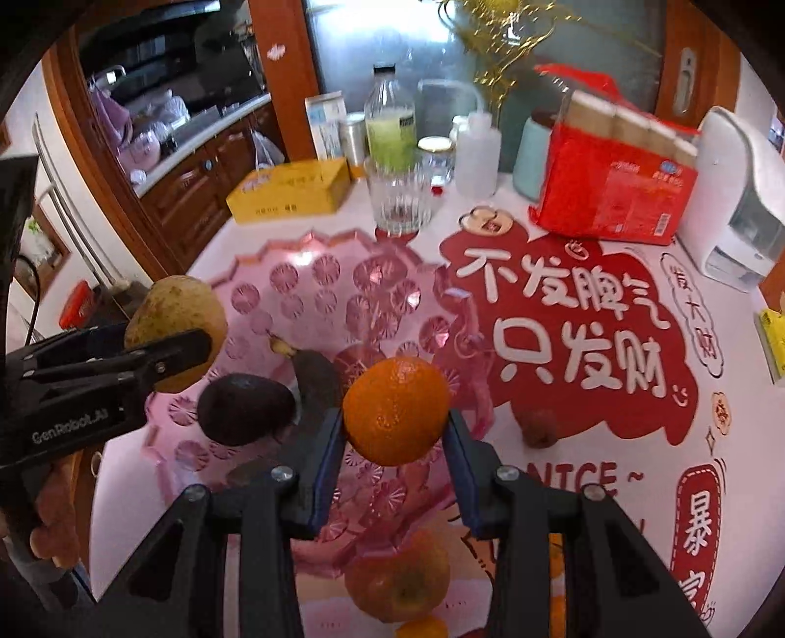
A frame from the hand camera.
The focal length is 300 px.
Operator: Planning a pinch grasp on the orange @ (396,410): how wide is it?
Robot: 1.6 in
Operator: What's the distance to the pink bowl @ (314,275) from the camera position?
Robot: 10.9 in
Operator: What is the true 3D distance from the orange @ (396,410) to the pink bowl @ (314,275)?
Robot: 8.1 in
